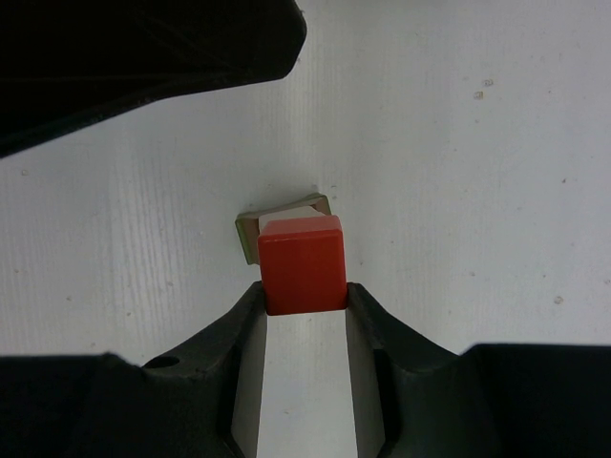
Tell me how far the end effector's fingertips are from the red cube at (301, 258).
0.7 inches
